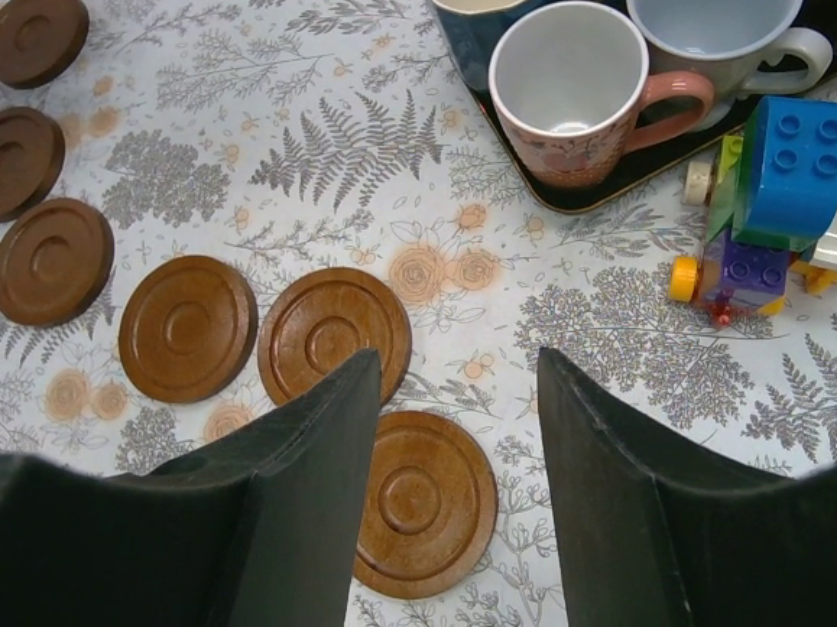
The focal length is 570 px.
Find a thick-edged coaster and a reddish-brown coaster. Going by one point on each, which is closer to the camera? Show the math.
Thick-edged coaster: at (44, 20), depth ≈ 53.6 cm
Reddish-brown coaster: at (431, 493), depth ≈ 35.0 cm
Compare the depths: 35.0 < 53.6
Closer: reddish-brown coaster
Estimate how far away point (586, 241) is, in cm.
37.4
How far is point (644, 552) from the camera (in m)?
0.062
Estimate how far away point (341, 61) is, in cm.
45.6
